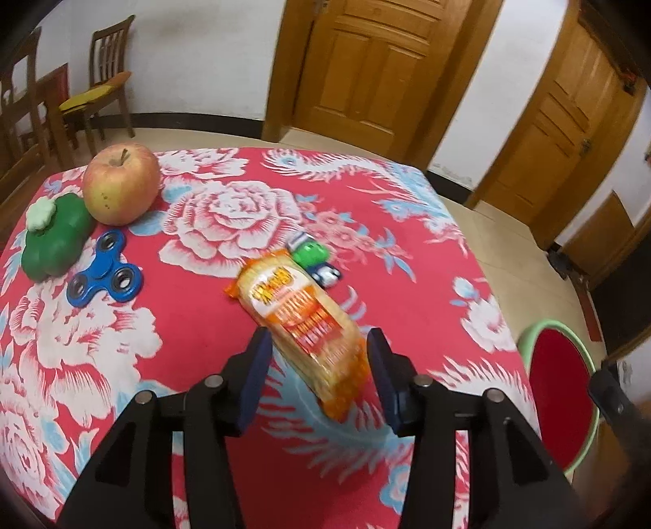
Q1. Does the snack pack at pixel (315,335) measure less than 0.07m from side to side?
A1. yep

